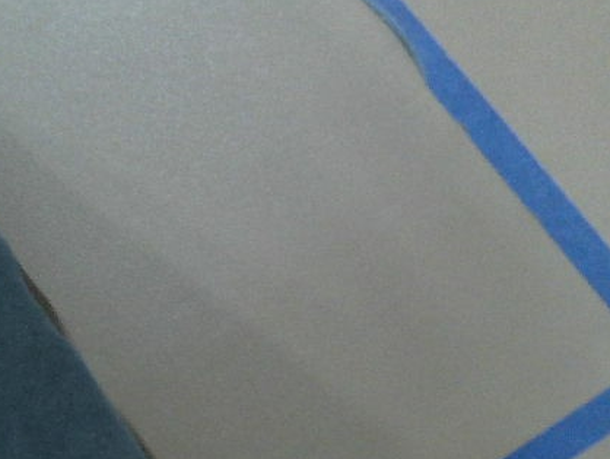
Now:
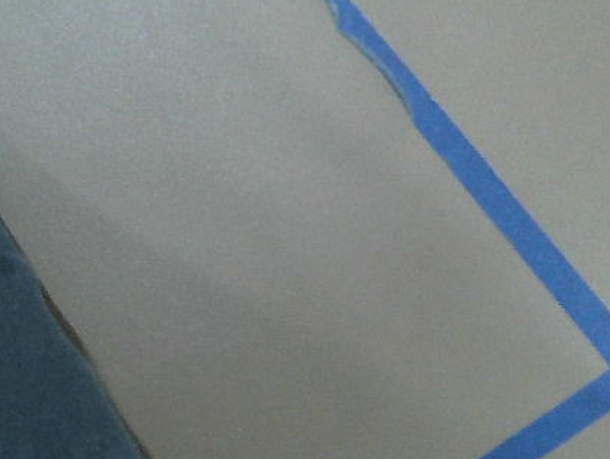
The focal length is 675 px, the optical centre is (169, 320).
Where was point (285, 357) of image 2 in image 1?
[282, 347]
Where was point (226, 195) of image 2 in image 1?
[217, 167]
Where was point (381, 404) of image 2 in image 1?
[389, 399]
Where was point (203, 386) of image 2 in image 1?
[191, 380]
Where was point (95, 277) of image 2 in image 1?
[73, 259]
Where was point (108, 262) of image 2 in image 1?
[87, 243]
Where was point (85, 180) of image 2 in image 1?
[61, 152]
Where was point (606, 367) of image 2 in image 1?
out of view
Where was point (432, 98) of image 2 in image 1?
[448, 56]
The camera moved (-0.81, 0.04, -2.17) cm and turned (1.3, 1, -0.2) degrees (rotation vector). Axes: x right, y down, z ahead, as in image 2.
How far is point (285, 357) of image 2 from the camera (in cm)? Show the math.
In image 1: (282, 347)
Lens distortion: small
With the camera's turn undone = (282, 347) rotated by (-1.3, -1, 0.2) degrees = (270, 363)
Parallax in x = 270 - 285 = -15 px
Pixels from centre = 270 - 169 = 101 px
Depth = (focal length * move right - pixels from centre * move ahead) / parallax = (675 * (-0.81) - 101 * (-2.17)) / (-15) = (-546.75 - (-219.17)) / (-15) = -327.58 / (-15) = 21.8 cm
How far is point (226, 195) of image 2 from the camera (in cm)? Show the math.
In image 1: (217, 167)
Lens distortion: small
With the camera's turn undone = (217, 167) rotated by (-1.3, -1, 0.2) degrees = (205, 183)
Parallax in x = 205 - 226 = -21 px
Pixels from centre = 205 - 169 = 36 px
Depth = (focal length * move right - pixels from centre * move ahead) / parallax = (675 * (-0.81) - 36 * (-2.17)) / (-21) = (-546.75 - (-78.12)) / (-21) = -468.63 / (-21) = 22.3 cm
